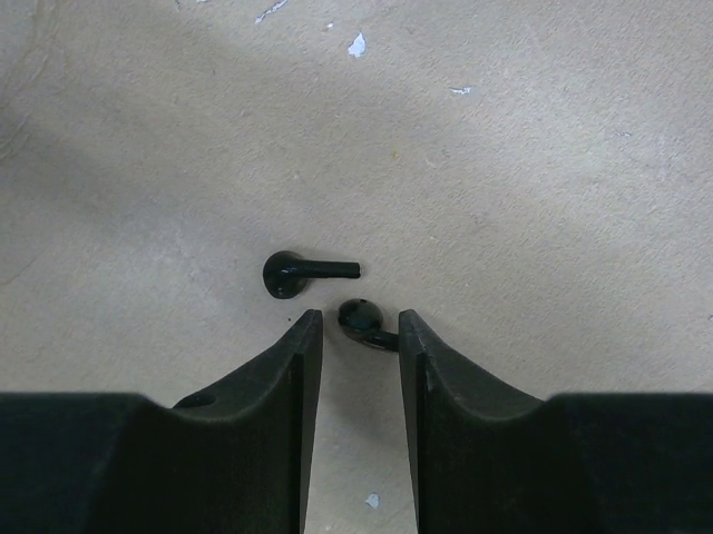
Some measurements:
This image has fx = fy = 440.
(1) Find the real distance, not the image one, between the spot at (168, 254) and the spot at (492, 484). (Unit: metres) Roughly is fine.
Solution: ~0.14 metres
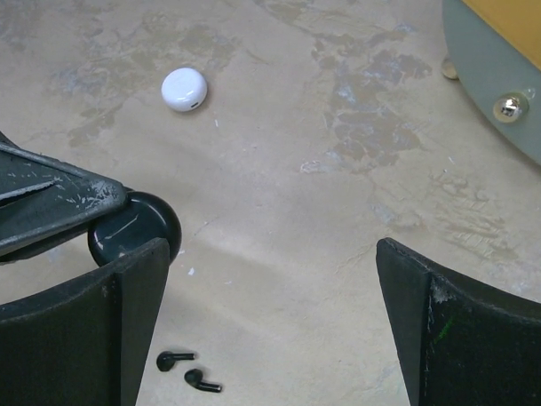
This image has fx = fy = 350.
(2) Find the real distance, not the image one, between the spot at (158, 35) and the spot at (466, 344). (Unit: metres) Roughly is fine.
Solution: ~0.46 metres
